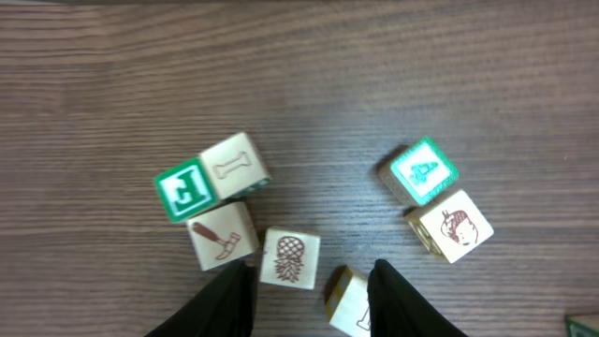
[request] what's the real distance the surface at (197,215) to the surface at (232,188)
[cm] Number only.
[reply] 2.5
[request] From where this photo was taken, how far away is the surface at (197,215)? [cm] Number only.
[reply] 17.4
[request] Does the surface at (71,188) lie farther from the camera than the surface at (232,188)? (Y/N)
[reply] Y
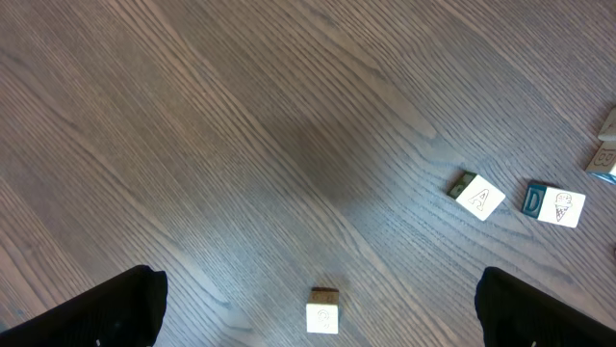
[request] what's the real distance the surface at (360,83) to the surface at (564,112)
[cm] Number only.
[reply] 18.8
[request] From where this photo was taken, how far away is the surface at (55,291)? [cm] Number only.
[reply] 38.6
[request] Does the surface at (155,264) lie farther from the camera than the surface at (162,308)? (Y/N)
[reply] Y
